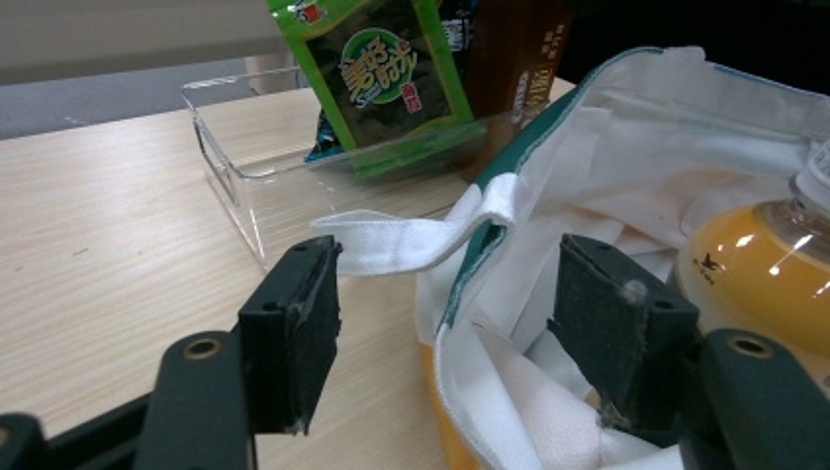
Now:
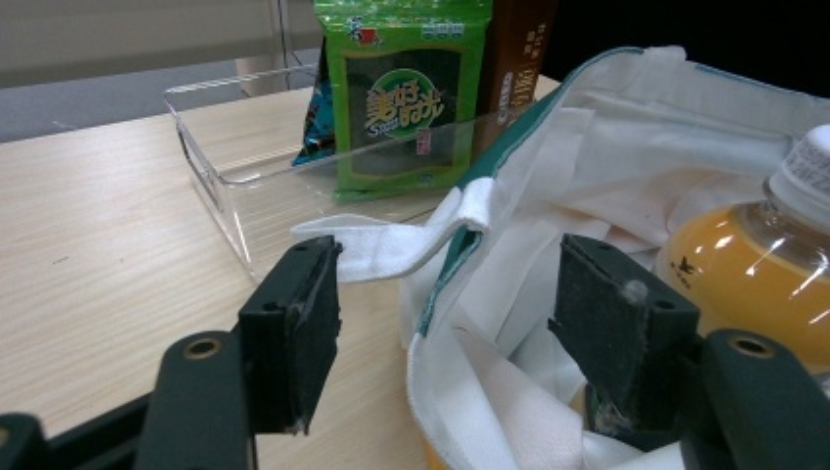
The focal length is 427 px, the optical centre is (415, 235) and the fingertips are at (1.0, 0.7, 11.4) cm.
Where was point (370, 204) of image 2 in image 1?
[383, 201]
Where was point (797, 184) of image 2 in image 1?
[825, 182]
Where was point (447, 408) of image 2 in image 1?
[470, 400]
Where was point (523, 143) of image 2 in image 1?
[545, 140]
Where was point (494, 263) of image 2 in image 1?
[510, 260]
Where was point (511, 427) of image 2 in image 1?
[530, 422]
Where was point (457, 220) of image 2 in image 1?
[482, 214]
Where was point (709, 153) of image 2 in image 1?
[726, 154]
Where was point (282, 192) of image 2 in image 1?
[297, 188]
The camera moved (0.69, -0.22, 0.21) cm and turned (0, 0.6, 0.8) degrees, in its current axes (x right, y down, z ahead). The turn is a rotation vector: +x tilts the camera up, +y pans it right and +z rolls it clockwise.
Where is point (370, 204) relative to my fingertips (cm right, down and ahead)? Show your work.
Same point in image 1: (383, 201)
Lens distortion: small
Without the rotation = (383, 201) rotated by (0, -0.6, -0.8) degrees = (378, 201)
Disparity in x = 378 − 370 = 8 px, too small to triangulate
Depth by eye ≈ 31.7 cm
Right of the camera = (x − centre x) × depth / focal length = (370 − 415) × 31.7 / 427 = -3.3 cm
Down from the camera = (y − centre y) × depth / focal length = (204 − 235) × 31.7 / 427 = -2.3 cm
From the fingertips = (right, down, depth) − fingertips = (-3.3, -2.3, 31.7) − (1.0, 0.7, 11.4) = (-4.3, -3.0, 20.3) cm
Between the fingers? no
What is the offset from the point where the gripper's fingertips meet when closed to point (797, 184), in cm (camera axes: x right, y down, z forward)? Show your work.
Same point in image 1: (825, 182)
Lens distortion: small
Without the rotation = (825, 182) rotated by (0, -0.6, -0.8) degrees = (816, 177)
Disparity in x = 816 − 797 = 19 px
Pixels from centre = 816 − 415 = 401 px
Depth = (focal length × move right − pixels from centre × move ahead) / disparity = (427 × 0.69 − 401 × 0.21) / 19 = (294.63 − 84.21) / 19 = 210.42 / 19 = 11.1 cm
Right of the camera ≈ 10.1 cm
Down from the camera ≈ -1.3 cm
From the fingertips = (right, down, depth) − fingertips = (10.1, -1.3, 11.1) − (1.0, 0.7, 11.4) = (9.1, -2.0, -0.3) cm
Between the fingers? no
